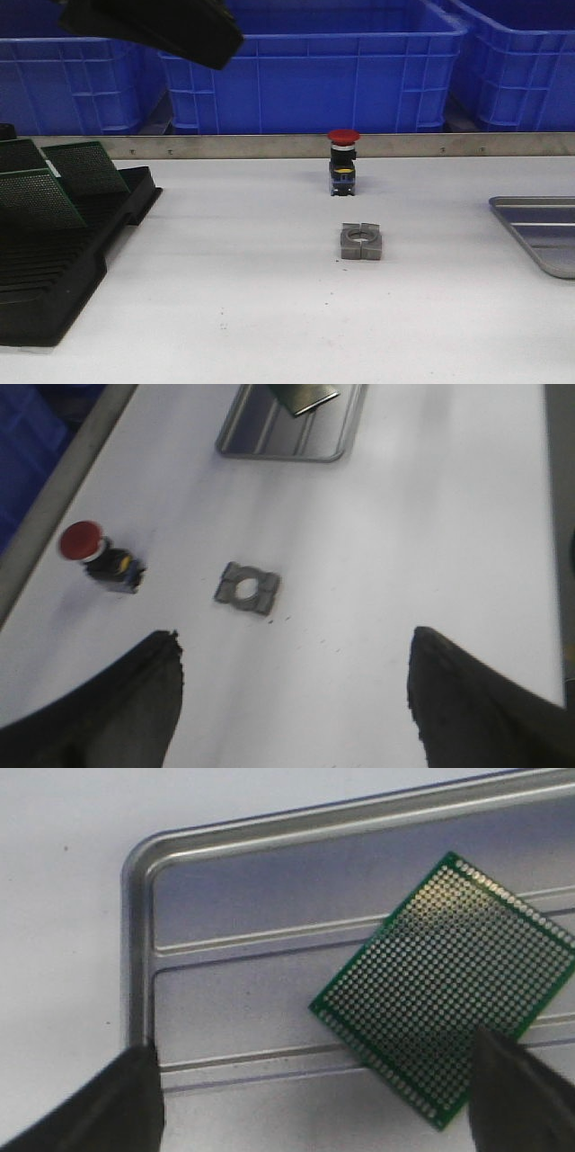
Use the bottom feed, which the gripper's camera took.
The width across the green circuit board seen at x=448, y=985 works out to 8.2cm.
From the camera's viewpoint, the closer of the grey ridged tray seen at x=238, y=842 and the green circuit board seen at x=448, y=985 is the green circuit board.
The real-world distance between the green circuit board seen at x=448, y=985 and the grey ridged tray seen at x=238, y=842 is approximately 10.0cm.
